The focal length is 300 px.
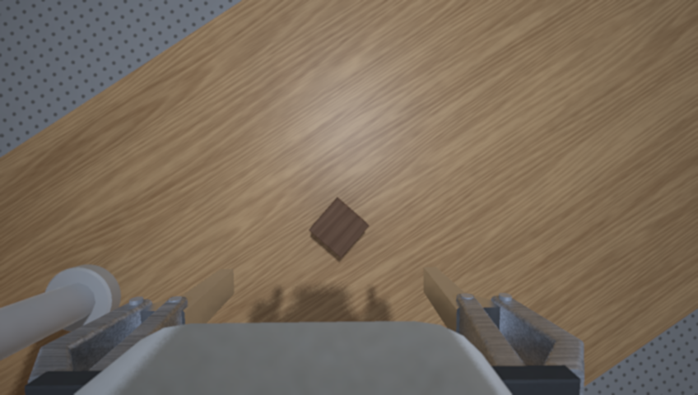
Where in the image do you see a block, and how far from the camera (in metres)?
(339, 227), 0.379 metres

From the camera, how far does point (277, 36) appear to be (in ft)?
1.393

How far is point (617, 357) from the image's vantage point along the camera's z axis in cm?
45.3

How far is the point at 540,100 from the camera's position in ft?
1.443

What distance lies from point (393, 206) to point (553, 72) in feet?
1.016

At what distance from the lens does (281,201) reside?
0.430 m

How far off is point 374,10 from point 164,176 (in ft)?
1.262

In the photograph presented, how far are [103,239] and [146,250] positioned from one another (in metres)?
0.062

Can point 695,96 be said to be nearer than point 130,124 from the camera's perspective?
No

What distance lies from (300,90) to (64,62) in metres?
1.480

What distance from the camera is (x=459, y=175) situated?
43.8 cm

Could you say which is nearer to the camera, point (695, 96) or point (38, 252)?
point (38, 252)

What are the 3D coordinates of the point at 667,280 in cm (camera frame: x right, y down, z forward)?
(48.6, 12.6, 45.3)

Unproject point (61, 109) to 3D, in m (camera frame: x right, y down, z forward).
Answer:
(-1.231, -0.379, 1.272)

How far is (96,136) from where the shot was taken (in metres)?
0.419

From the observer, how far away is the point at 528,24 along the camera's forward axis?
437 millimetres

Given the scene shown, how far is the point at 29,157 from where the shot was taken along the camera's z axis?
41.7cm
